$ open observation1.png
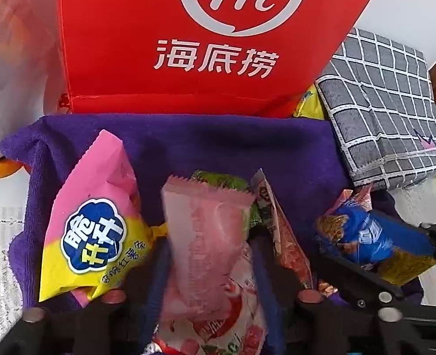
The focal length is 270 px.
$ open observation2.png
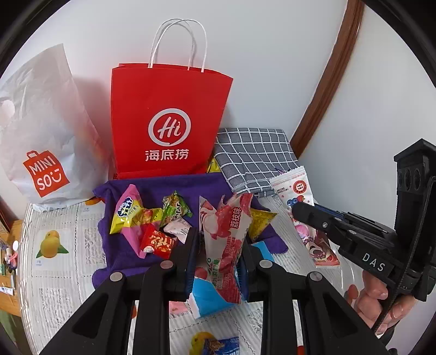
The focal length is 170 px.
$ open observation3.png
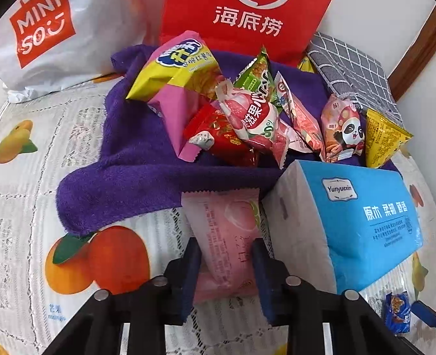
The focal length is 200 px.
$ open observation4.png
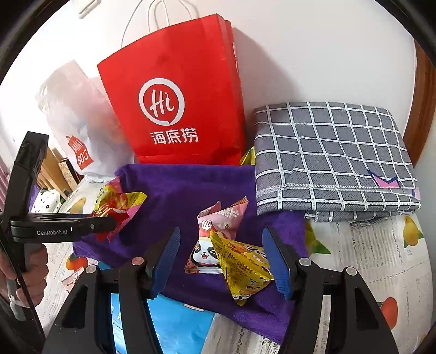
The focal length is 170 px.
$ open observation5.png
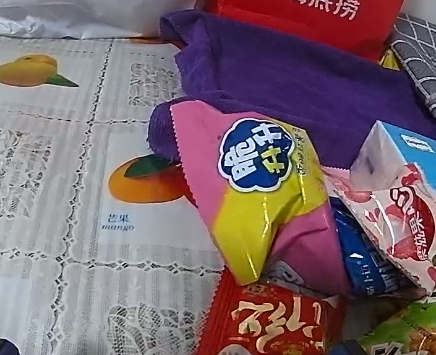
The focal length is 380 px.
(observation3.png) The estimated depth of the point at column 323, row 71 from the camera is 10 in.
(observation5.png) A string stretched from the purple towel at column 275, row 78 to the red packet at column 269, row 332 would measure 12 in.
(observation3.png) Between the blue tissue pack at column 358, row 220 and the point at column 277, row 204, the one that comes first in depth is the blue tissue pack at column 358, row 220.
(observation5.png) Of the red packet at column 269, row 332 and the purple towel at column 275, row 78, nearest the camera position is the red packet.
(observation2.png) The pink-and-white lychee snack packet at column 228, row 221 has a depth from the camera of 4 in.
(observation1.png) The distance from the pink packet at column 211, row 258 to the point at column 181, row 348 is 2 in.
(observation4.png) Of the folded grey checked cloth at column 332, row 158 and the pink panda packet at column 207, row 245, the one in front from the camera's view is the pink panda packet.
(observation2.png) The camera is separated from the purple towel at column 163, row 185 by 15 in.
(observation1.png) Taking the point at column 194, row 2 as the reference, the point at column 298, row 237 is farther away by 4 in.
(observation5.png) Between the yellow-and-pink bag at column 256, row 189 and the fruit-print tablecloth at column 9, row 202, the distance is 5 in.
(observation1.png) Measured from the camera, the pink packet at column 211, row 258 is 5 in away.
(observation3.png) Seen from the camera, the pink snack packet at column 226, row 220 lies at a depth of 5 in.
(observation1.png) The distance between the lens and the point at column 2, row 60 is 5 in.
